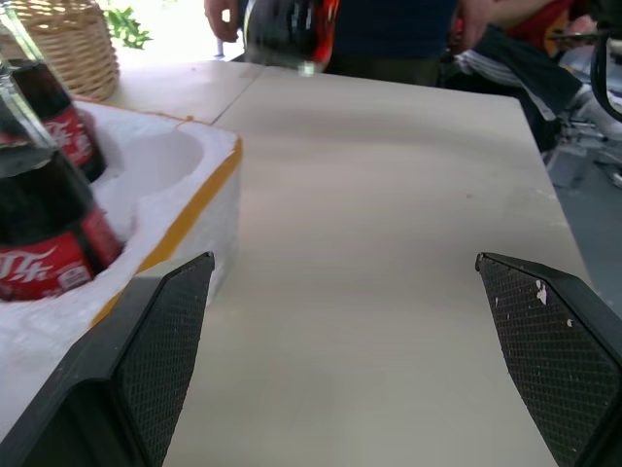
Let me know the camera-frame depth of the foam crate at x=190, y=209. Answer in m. 0.20m
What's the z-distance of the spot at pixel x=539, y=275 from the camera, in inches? 3in
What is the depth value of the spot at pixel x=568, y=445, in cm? 7cm
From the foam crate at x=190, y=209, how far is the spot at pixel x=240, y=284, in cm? 10cm
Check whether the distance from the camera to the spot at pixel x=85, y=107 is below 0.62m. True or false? true
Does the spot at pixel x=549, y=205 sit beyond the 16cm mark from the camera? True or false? true
